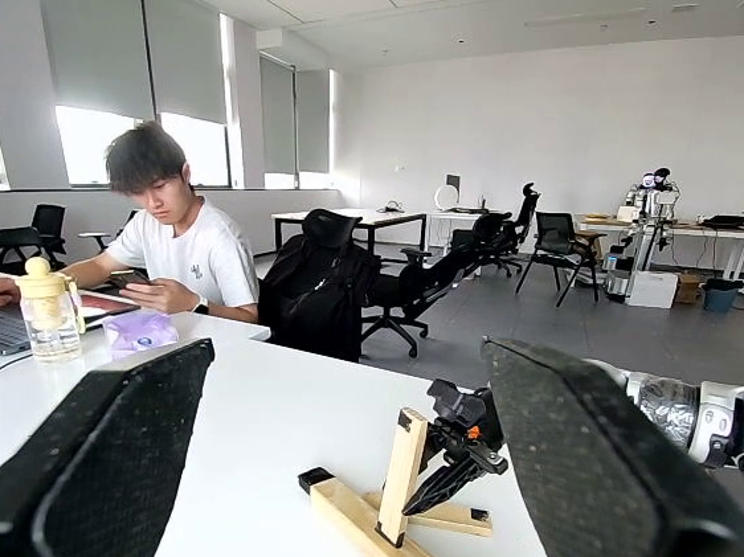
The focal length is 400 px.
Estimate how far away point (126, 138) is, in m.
1.003
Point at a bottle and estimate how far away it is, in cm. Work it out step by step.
Pixel: (48, 293)
Edge pixels: (39, 257), (62, 360)
Apparent size = √((62 − 39)² + (360 − 257)²) = 106 px
True size ≈ 18.3 cm
Distance = focal length × true size / apparent size = 400 × 18.3 / 106 = 69.1 cm
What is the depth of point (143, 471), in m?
0.068
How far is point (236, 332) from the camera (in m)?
0.869
